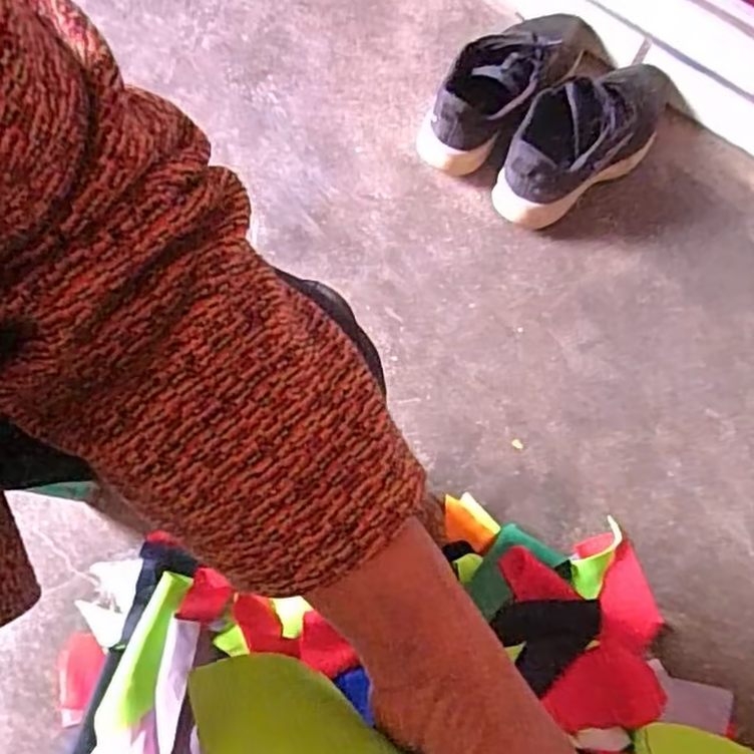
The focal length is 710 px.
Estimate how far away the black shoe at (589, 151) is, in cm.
82.5
